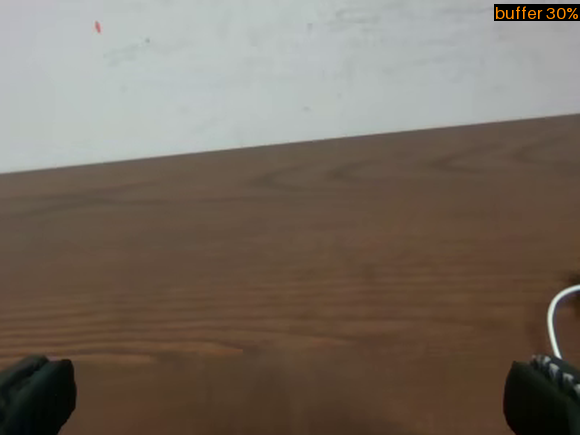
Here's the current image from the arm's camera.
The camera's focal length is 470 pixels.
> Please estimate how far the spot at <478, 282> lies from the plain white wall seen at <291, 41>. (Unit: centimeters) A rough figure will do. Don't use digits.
thirty-three centimetres
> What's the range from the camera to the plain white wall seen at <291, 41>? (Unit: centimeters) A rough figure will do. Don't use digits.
fifty-two centimetres
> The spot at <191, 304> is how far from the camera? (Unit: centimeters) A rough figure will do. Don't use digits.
thirty-six centimetres
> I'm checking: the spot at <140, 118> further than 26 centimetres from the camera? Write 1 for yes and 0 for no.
1
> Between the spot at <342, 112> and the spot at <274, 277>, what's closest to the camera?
the spot at <274, 277>
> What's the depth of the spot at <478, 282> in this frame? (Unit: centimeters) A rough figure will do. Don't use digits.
thirty-five centimetres
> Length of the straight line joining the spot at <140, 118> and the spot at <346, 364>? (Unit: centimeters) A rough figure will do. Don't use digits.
forty centimetres
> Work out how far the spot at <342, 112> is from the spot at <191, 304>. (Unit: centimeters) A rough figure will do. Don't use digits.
thirty-one centimetres
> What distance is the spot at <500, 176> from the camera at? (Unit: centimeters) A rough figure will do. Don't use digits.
forty-eight centimetres
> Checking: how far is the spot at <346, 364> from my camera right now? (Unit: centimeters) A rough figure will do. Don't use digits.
thirty centimetres
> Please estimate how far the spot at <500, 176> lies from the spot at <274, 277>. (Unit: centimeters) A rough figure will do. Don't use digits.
twenty-seven centimetres
